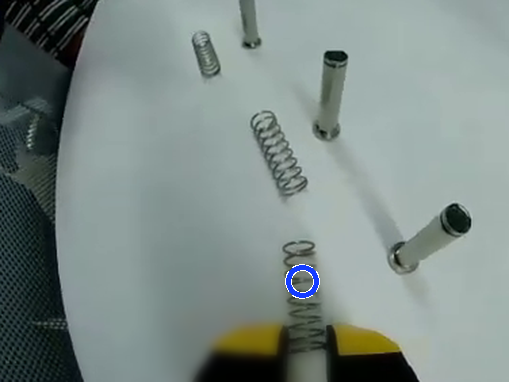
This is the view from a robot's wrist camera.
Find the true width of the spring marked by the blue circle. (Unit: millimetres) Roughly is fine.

16

